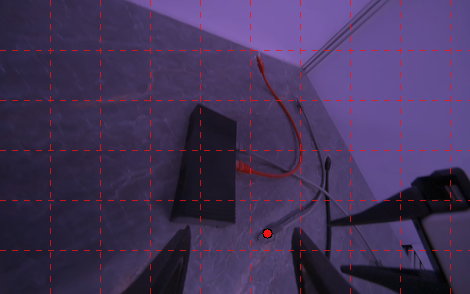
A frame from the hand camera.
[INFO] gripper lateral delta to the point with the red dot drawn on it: right 4.2 cm
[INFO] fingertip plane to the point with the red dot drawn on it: 9.1 cm
